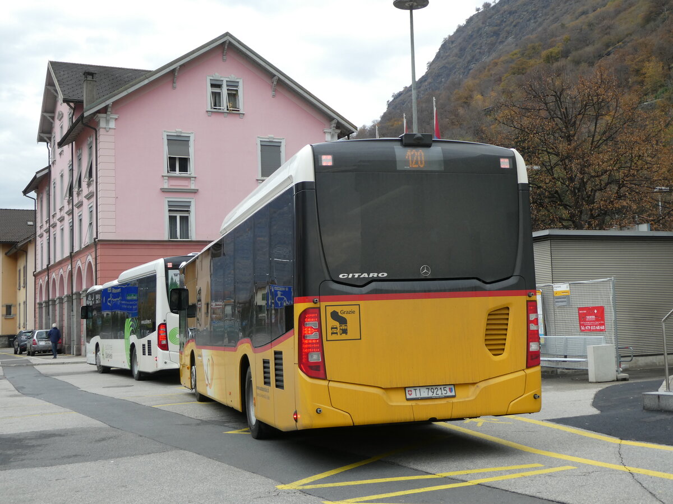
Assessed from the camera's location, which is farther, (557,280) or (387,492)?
(557,280)

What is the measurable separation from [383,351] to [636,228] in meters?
18.8

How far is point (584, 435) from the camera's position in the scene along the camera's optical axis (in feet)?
30.9

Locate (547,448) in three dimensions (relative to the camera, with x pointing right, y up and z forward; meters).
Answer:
(2.26, -2.11, 8.55)

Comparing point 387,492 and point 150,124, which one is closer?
point 387,492

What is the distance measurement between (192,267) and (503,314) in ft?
25.7

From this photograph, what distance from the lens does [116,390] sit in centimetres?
1894

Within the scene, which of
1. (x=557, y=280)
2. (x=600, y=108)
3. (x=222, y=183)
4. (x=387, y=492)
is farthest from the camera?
(x=222, y=183)

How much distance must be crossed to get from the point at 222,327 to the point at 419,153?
15.5 ft

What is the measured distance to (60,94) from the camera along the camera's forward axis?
4475 centimetres

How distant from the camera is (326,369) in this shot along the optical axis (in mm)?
7594

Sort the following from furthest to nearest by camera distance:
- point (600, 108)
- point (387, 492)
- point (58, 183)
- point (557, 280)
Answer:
1. point (58, 183)
2. point (600, 108)
3. point (557, 280)
4. point (387, 492)

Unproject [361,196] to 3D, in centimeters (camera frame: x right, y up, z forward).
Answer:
(25, 55, 795)

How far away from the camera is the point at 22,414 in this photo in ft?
46.3

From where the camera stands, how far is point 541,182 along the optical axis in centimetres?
3183

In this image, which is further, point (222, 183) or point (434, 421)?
point (222, 183)

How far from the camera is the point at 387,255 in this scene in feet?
25.9

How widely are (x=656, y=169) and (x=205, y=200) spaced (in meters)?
20.5

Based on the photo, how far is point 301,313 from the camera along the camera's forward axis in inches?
302

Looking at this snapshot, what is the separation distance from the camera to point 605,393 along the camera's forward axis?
44.1 ft

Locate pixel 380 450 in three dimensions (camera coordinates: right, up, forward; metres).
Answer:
(0.49, -2.22, 8.90)

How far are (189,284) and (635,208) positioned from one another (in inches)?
872

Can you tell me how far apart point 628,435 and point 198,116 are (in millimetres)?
33188
